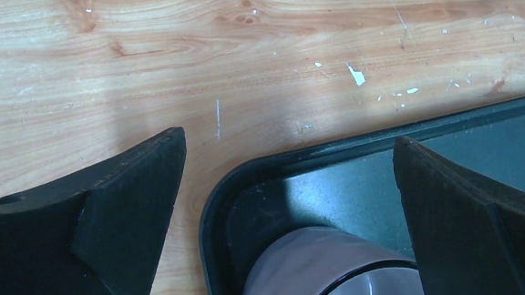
pointing line of jaws within 3 centimetres of the black tray at x=266, y=189
True or false?
false
Find: distance between gripper tips and the purple-grey mug at x=330, y=276. (Unit: centimetres)
~5.3 centimetres
what's the forward distance to the black tray at x=266, y=189 from the fingertips along the tool axis
(Unit: centimetres)
~0.8 centimetres
